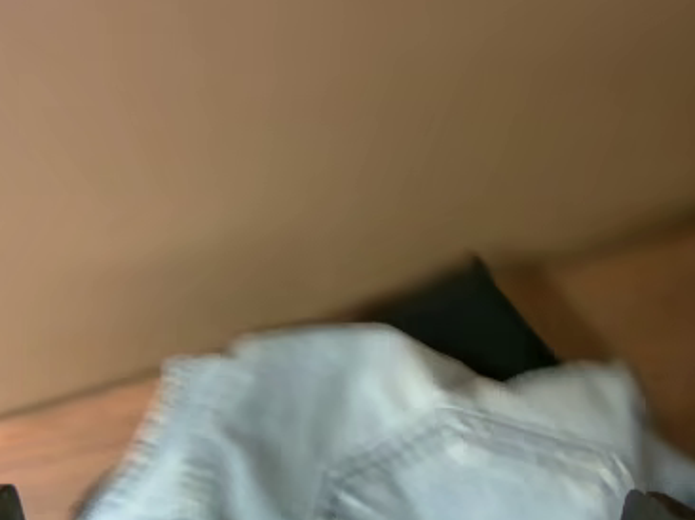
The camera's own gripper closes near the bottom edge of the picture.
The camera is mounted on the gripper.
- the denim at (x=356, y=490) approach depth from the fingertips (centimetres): 13.1
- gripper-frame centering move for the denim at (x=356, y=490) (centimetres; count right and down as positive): 0.8, 11.4
